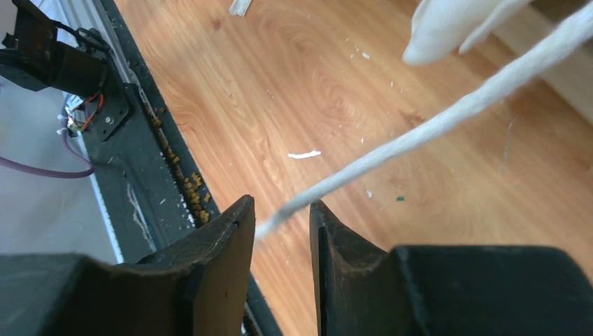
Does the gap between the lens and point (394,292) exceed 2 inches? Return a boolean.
false
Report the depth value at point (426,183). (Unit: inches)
The depth is 9.2 inches.
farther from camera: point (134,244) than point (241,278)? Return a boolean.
true
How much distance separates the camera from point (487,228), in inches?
Estimated at 8.4 inches.
